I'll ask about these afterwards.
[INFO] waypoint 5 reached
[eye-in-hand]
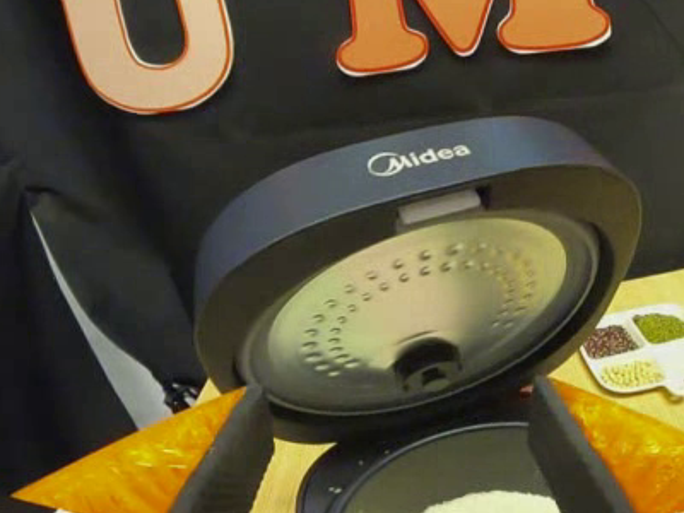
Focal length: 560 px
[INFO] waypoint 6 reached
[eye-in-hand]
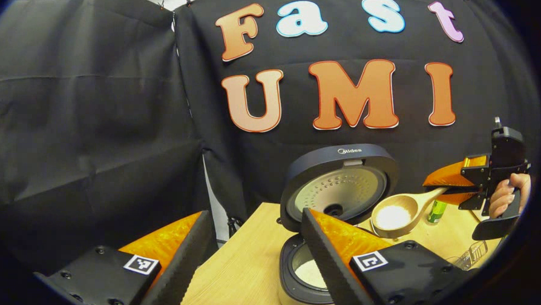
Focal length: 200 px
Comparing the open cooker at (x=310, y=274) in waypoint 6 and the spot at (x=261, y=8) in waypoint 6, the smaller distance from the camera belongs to the open cooker at (x=310, y=274) in waypoint 6.
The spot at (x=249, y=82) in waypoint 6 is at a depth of 85.4 cm.
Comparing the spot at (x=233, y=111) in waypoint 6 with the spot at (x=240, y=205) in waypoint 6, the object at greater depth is the spot at (x=240, y=205) in waypoint 6.
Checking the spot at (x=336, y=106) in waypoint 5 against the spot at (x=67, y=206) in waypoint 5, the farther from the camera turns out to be the spot at (x=67, y=206) in waypoint 5.
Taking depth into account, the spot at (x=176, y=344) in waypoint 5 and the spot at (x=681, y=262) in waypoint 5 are 96.4 cm apart.
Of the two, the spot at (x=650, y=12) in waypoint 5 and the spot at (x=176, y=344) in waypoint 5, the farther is the spot at (x=176, y=344) in waypoint 5.
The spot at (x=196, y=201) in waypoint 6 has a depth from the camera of 98.7 cm.
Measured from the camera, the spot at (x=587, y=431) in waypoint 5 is 11.8 cm away.
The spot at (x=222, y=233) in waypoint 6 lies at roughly 124.8 cm from the camera.
